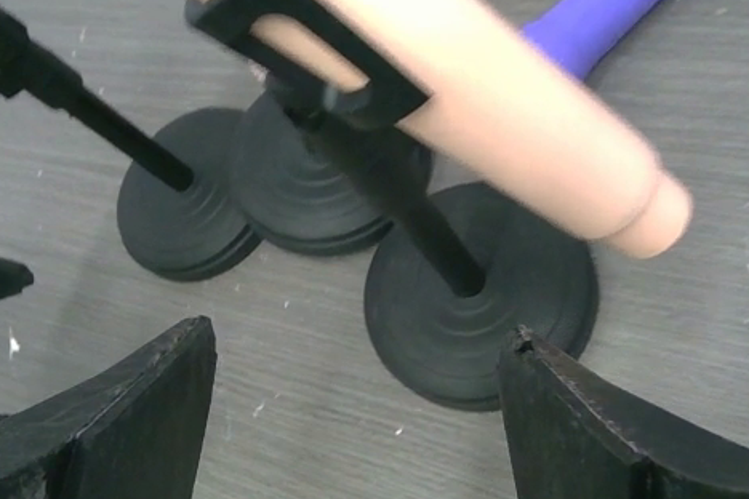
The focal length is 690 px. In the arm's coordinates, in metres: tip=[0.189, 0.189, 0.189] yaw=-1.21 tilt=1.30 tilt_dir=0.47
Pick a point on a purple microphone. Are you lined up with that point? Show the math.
Purple microphone: at (608, 2)
Spot straight below the gripper: (517, 452)
Gap right in the picture: about 0.069 m
Gap up in the picture: about 0.198 m
Picture right, in the arm's axes = (cos(yaw), sin(yaw)) = (cos(-1.21), sin(-1.21)) = (0.353, -0.936)
Picture up, in the arm's axes = (-sin(yaw), cos(yaw)) = (0.936, 0.353)
Move = gap right * picture right + gap up * picture up = 0.069 * (0.353, -0.936) + 0.198 * (0.936, 0.353) = (0.210, 0.005) m
New position = tip + move = (0.189, 0.189) + (0.210, 0.005) = (0.399, 0.194) m
Distance to move = sqrt(0.210^2 + 0.005^2) = 0.210 m
Lined up (within 0.02 m)? 0.210 >= 0.02, so no
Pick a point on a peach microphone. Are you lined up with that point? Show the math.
Peach microphone: at (509, 119)
Spot straight below the gripper: (517, 452)
Gap right in the picture: about 0.040 m
Gap up in the picture: about 0.043 m
Picture right, in the arm's axes = (cos(yaw), sin(yaw)) = (cos(-1.21), sin(-1.21)) = (0.353, -0.936)
Picture up, in the arm's axes = (-sin(yaw), cos(yaw)) = (0.936, 0.353)
Move = gap right * picture right + gap up * picture up = 0.040 * (0.353, -0.936) + 0.043 * (0.936, 0.353) = (0.054, -0.022) m
New position = tip + move = (0.189, 0.189) + (0.054, -0.022) = (0.243, 0.167) m
Distance to move = sqrt(0.054^2 + (-0.022)^2) = 0.058 m
Lined up (within 0.02 m)? 0.058 >= 0.02, so no
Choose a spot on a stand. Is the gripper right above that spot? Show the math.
Stand: at (189, 239)
Spot straight below the gripper: (517, 452)
Gap right in the picture: about -0.171 m
Gap up in the picture: about 0.124 m
Picture right, in the arm's axes = (cos(yaw), sin(yaw)) = (cos(-1.21), sin(-1.21)) = (0.353, -0.936)
Picture up, in the arm's axes = (-sin(yaw), cos(yaw)) = (0.936, 0.353)
Move = gap right * picture right + gap up * picture up = -0.171 * (0.353, -0.936) + 0.124 * (0.936, 0.353) = (0.056, 0.204) m
New position = tip + move = (0.189, 0.189) + (0.056, 0.204) = (0.245, 0.393) m
Distance to move = sqrt(0.056^2 + 0.204^2) = 0.212 m
Lined up (within 0.02 m)? 0.212 >= 0.02, so no
